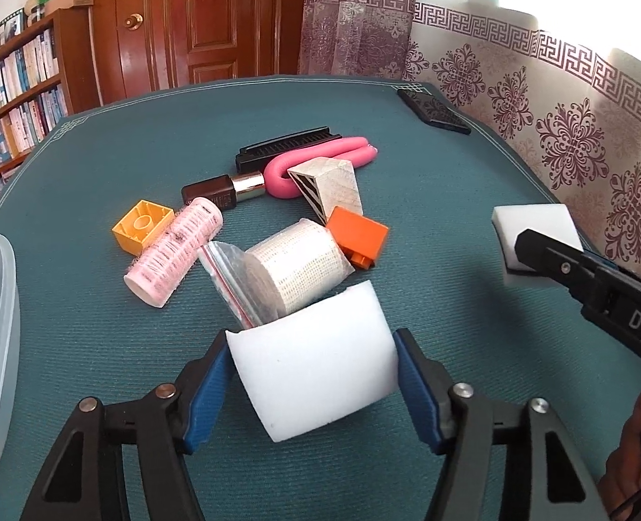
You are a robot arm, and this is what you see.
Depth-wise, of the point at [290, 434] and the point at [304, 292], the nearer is the point at [290, 434].
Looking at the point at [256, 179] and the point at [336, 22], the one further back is the point at [336, 22].
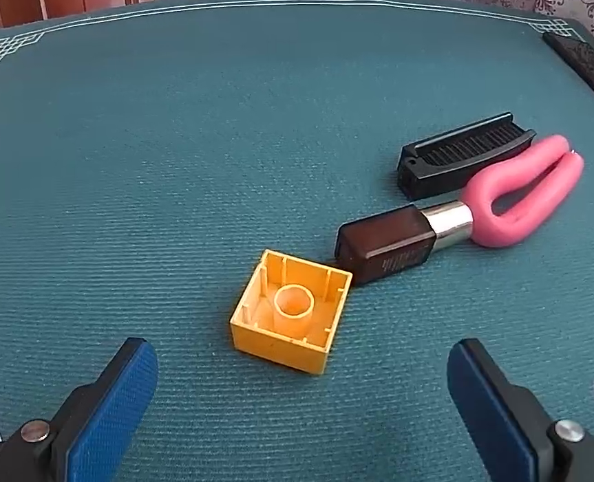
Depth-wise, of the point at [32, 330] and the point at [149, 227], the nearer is the point at [32, 330].
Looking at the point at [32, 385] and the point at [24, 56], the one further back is the point at [24, 56].
